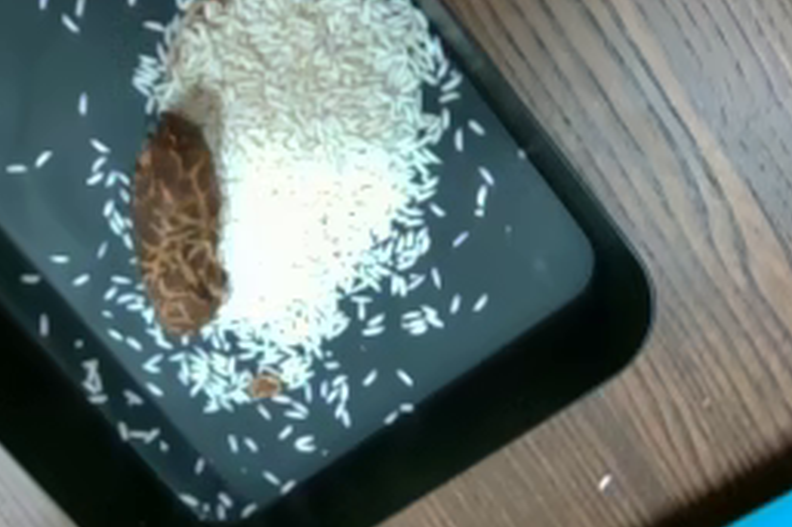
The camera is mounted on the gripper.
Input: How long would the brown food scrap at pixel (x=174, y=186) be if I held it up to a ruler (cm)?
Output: 6.7 cm.
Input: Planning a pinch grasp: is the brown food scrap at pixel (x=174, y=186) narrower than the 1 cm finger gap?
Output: Nope.
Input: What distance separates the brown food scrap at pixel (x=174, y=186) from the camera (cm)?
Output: 29.1 cm.
